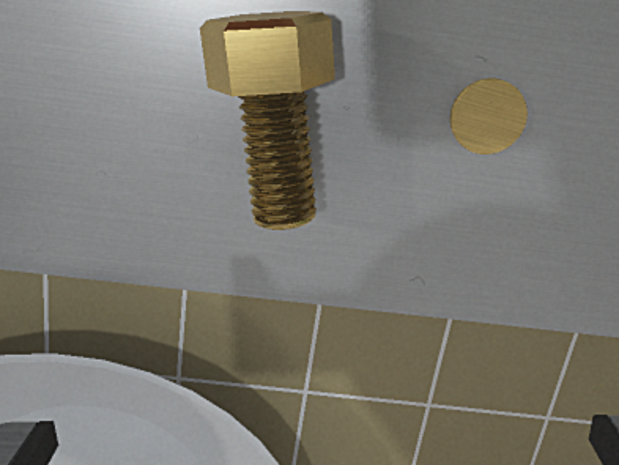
Estimate how far from the lens the bolt near (279, 117) is.
[a] 17 cm
[b] 60 cm
[c] 32 cm
[d] 114 cm
Answer:
a
between the surface at (518, 111) and the surface at (241, 385) which is further from camera
[a] the surface at (518, 111)
[b] the surface at (241, 385)
Answer:
b
distance the bolt near (279, 117) and the coin near (489, 115)
[a] 11 cm
[b] 18 cm
[c] 7 cm
Answer:
c
